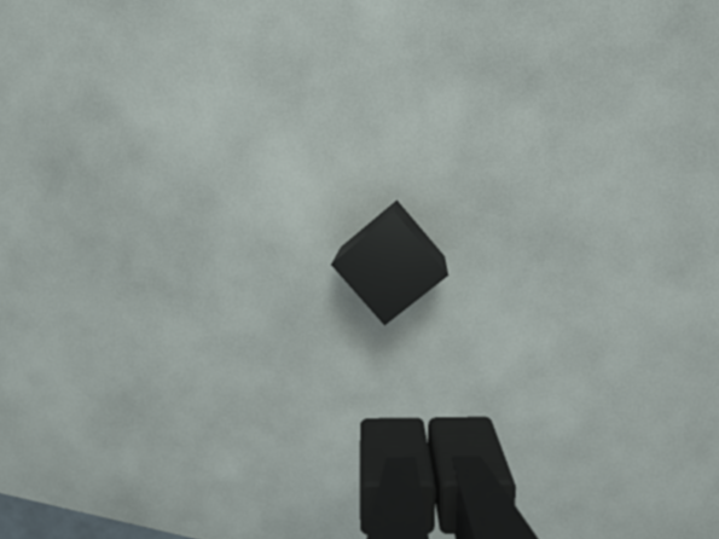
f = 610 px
Question: Depth-wise, the cube @ <390, 262> or pixel <360, 352>: which comes first?
Answer: the cube @ <390, 262>

Question: Depth to pixel <438, 65>, please. [millimeters]
Answer: 233 millimetres

Question: Would you say pixel <676, 259> lies more than 600 millimetres from where the camera is?
Answer: no

Question: Looking at this photo, what's the depth of pixel <314, 335>? [millimeters]
Answer: 265 millimetres

Question: Distance from the cube @ <390, 262> to pixel <440, 219>? [millimeters]
Answer: 38 millimetres

Question: How far is pixel <488, 347> to pixel <314, 335>? [millimeters]
Answer: 75 millimetres

Question: Let me know the depth of pixel <440, 219>. [millimeters]
Answer: 248 millimetres

